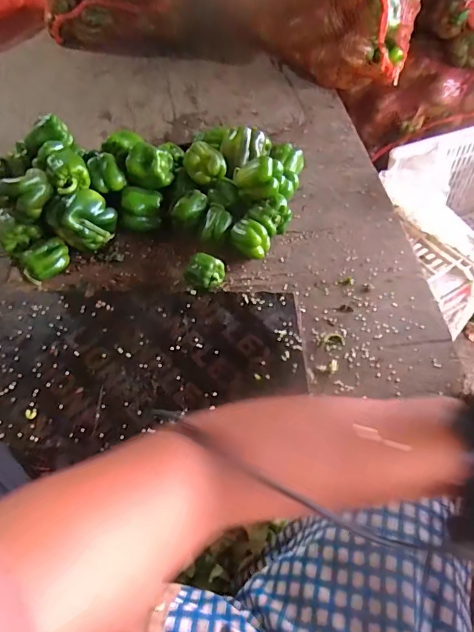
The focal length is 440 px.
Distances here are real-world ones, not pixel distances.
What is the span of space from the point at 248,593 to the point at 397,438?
0.943ft

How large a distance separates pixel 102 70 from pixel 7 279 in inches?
30.14

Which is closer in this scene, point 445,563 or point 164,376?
point 445,563

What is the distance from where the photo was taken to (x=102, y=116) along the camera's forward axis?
102.5 centimetres

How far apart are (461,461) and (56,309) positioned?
63.1 cm

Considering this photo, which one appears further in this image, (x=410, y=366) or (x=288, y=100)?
(x=288, y=100)

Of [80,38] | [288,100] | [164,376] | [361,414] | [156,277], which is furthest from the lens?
[80,38]

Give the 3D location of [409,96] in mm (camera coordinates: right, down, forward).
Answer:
(433, -550, 1093)

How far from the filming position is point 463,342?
1.044m

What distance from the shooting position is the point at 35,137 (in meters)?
0.831

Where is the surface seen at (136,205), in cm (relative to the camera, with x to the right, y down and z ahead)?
(-18.0, -19.7, 77.7)

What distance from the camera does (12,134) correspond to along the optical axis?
1071 mm

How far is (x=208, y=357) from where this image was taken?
25.42 inches

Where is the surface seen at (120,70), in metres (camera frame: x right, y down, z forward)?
(-0.322, -0.676, 1.201)

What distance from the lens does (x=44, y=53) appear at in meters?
1.258

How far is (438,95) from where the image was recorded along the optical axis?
1.080m

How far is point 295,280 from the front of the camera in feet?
2.421

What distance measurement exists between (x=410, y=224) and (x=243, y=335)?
0.398 metres

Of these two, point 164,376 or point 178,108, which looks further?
point 178,108

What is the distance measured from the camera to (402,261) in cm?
74.2

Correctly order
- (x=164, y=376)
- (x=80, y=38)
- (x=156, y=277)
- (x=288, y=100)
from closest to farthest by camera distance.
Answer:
(x=164, y=376), (x=156, y=277), (x=288, y=100), (x=80, y=38)

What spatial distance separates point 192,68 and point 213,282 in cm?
76.9

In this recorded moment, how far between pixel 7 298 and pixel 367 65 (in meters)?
0.896
